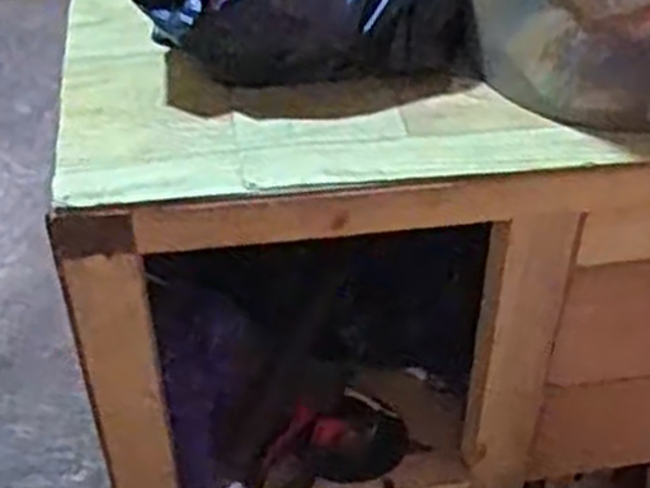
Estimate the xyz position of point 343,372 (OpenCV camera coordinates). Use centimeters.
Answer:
(1.8, 11.3, 85.4)

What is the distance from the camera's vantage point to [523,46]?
0.65 m

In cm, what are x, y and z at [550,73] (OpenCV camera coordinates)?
(15.1, -11.3, 64.3)

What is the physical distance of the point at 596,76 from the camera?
63.1 cm

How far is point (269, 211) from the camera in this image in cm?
61.3

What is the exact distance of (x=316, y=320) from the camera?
2.758ft

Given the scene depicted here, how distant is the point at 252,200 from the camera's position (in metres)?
0.61

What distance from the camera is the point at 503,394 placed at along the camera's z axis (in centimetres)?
76.4

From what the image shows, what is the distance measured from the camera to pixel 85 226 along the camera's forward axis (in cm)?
60.2

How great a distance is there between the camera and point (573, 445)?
90.2 centimetres

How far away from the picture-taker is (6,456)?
1792 millimetres

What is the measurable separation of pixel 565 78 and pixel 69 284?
34.3 cm

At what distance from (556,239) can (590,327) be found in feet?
0.34

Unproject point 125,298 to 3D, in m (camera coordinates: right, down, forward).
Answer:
(-0.124, 0.035, 0.635)

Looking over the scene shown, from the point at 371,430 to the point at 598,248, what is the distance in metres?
0.29

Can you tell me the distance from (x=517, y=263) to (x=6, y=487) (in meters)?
1.33
